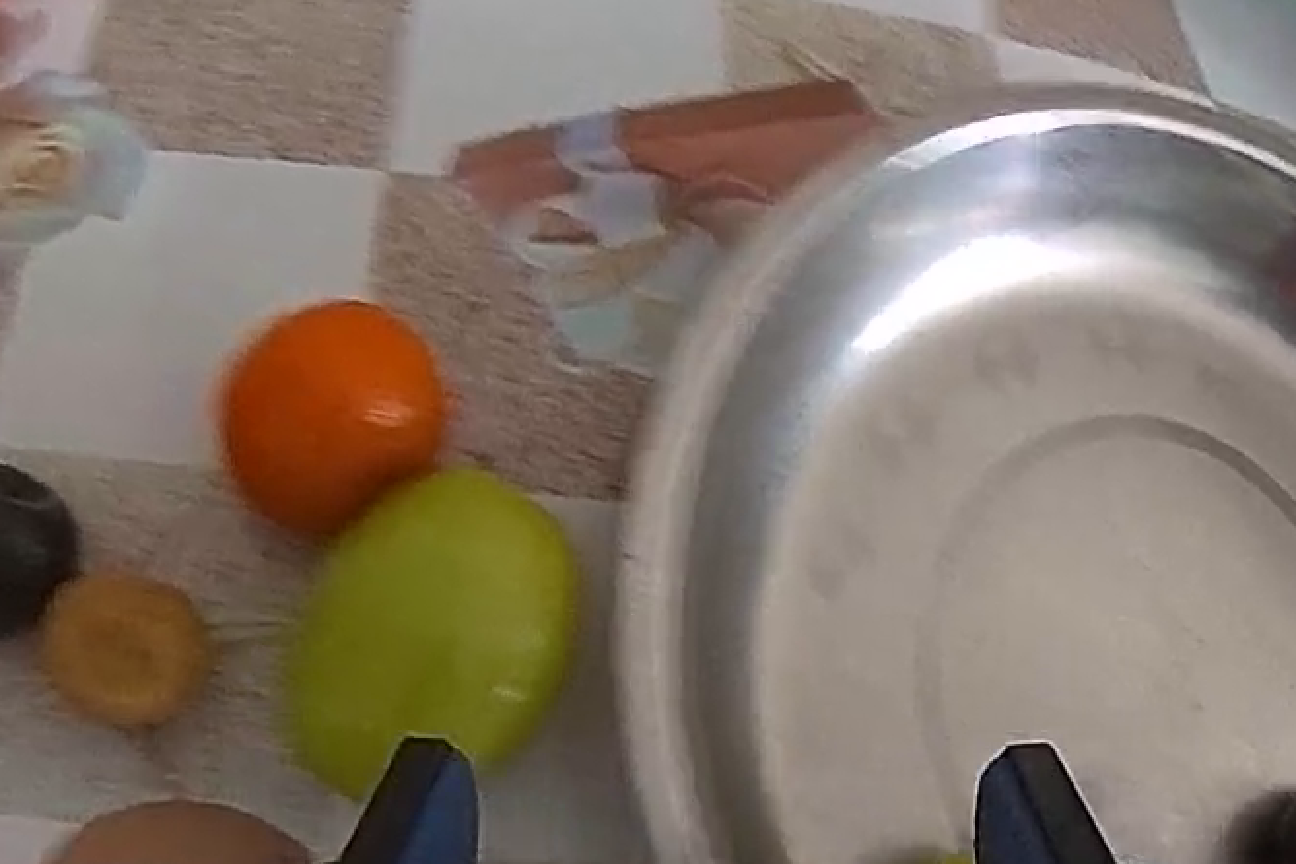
**If every pixel's x were replaced by width minus x, which side would the green fruit near (440,622) land on, right or left?**
Right

**Would someone who claims the orange near (331,402) lies right of the image centre be mistaken?**
Yes

**Starting at the middle of the photo, does the path to the green fruit near (440,622) head away from or towards the left border?**
Towards

